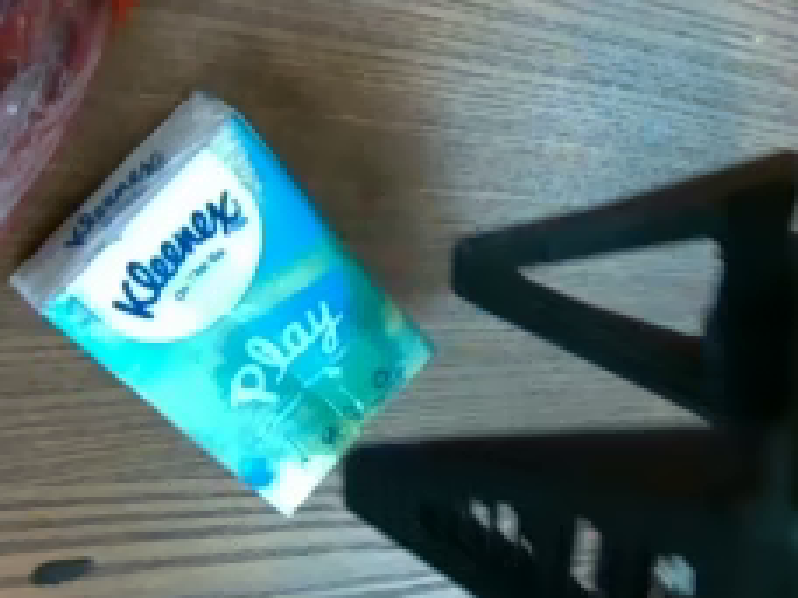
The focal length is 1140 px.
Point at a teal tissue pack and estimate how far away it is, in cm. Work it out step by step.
Pixel: (201, 285)
Endpoints: (108, 183), (359, 426)
Apparent size = √((359 − 108)² + (426 − 183)²) = 349 px
Actual size ≈ 7.1 cm
Depth = focal length × actual size ÷ apparent size = 1140 × 7.1 ÷ 349 = 23.2 cm
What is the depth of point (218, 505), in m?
0.267
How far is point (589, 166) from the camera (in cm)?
30.3
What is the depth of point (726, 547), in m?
0.164
